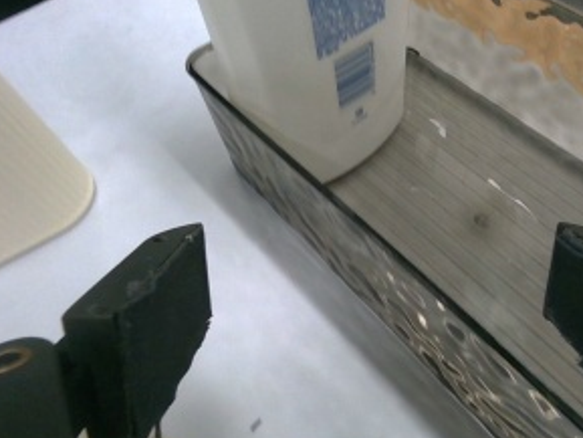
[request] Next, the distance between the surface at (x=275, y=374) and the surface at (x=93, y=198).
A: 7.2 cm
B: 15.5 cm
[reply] B
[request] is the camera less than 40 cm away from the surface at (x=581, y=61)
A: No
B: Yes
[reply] B
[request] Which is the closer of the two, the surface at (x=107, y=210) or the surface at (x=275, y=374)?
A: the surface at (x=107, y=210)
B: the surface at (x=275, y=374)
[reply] B
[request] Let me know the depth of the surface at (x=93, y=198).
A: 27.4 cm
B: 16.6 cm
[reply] A
